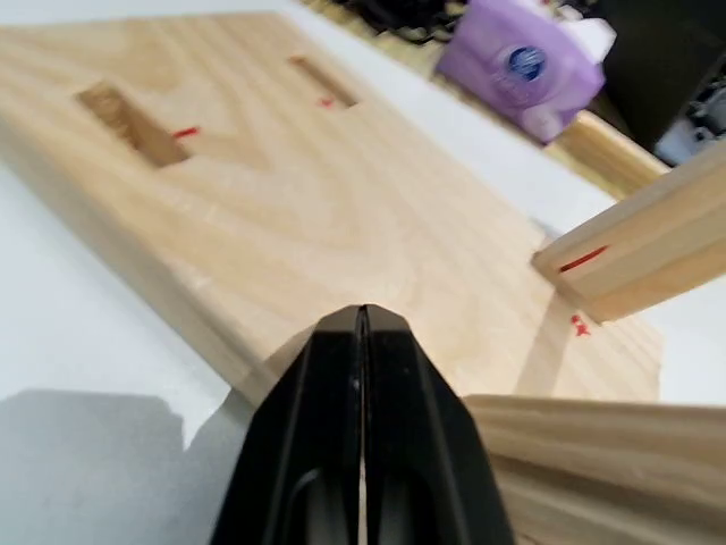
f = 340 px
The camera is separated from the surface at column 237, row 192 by 11 cm.
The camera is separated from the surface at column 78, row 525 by 7 cm.
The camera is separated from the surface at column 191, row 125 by 12 cm.
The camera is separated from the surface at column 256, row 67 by 16 cm.
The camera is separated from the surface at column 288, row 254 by 11 cm.
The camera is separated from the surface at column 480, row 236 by 16 cm.
